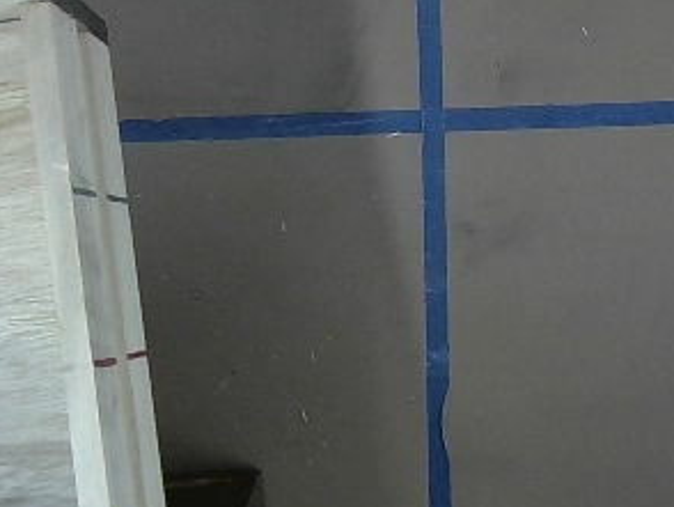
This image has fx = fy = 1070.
the spot at pixel <324, 315> depth (from camera) - 473 mm.
range to the spot at pixel <500, 450> - 476 mm.
the spot at pixel <218, 473> ↔ the spot at pixel <157, 113> distance - 163 mm.
closest to lens, the spot at pixel <631, 384> or the spot at pixel <97, 496> - The spot at pixel <97, 496>.
the spot at pixel <381, 427> z-depth - 478 mm.
